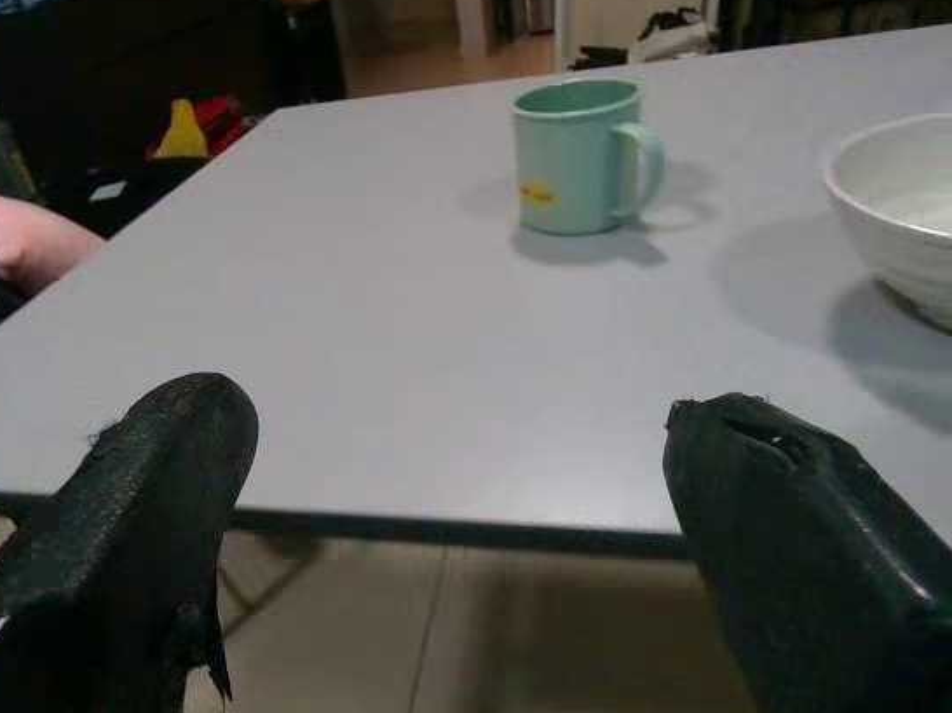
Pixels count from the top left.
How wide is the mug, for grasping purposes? Edge to edge, the mug spans 8.5 centimetres.
